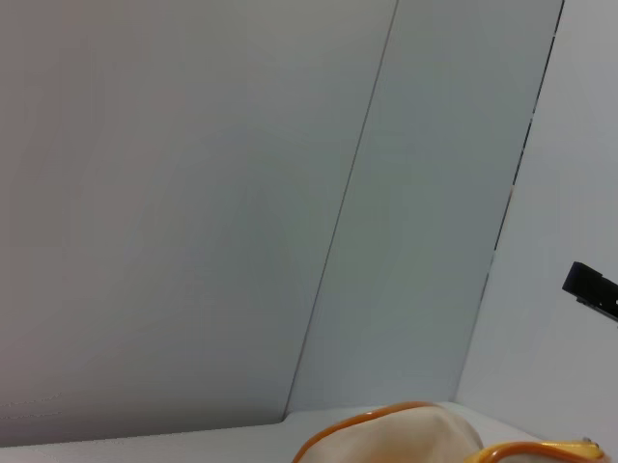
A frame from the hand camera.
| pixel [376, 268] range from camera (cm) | 75 |
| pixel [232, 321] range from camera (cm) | 58 |
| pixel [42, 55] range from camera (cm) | 41 |
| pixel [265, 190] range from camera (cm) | 58 |
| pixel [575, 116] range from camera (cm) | 95 |
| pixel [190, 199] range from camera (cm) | 52 |
